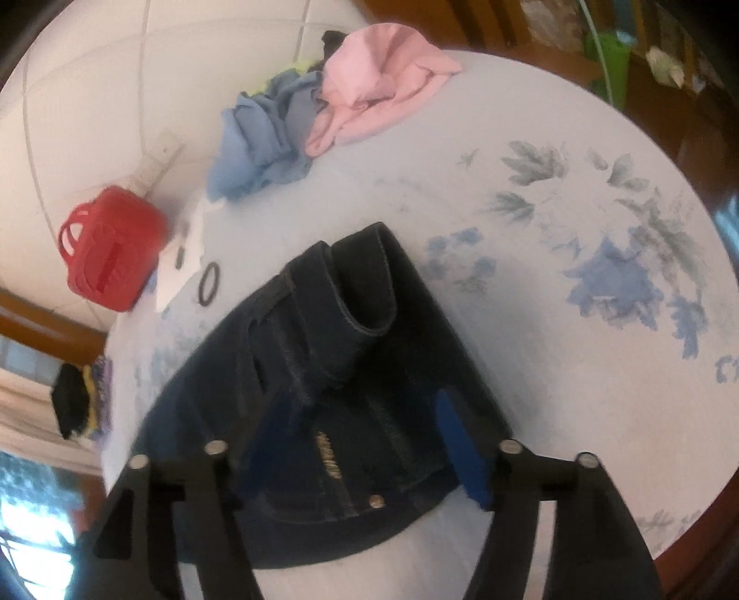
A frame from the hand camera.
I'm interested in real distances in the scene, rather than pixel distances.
- How much distance lies between point [185, 164] and point [170, 358], point to point?
- 62.0 centimeters
- Let me know the depth of point [510, 158].
- I'd say 20.8 centimeters.
- Point [482, 81] or point [170, 358]: which one is farther away from the camera?
- Probably point [170, 358].
- Verify: point [185, 164] has smaller depth from the camera than point [238, 98]. (Y/N)
- N
- Which has the lower depth value, point [528, 316] or point [481, 223]?
- Should be point [528, 316].
- In the actual world, point [528, 316] is how far from point [238, 98]?
- Best guess: 50.7 centimeters.
